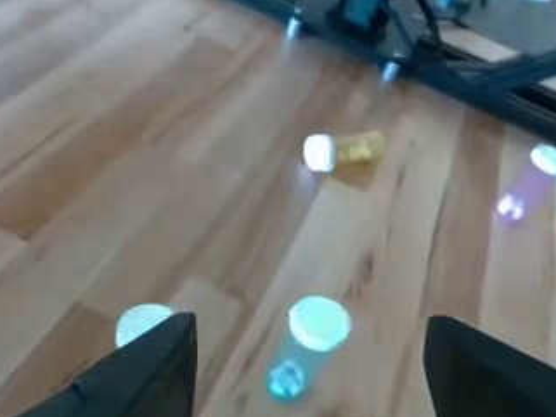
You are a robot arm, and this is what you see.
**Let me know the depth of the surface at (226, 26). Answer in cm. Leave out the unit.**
55.4

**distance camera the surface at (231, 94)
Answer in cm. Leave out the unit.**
47.6

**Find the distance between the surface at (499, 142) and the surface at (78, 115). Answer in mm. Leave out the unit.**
377

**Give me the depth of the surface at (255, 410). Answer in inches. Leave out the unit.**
11.1

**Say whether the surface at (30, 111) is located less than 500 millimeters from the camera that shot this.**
yes

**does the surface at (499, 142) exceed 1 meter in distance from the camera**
no

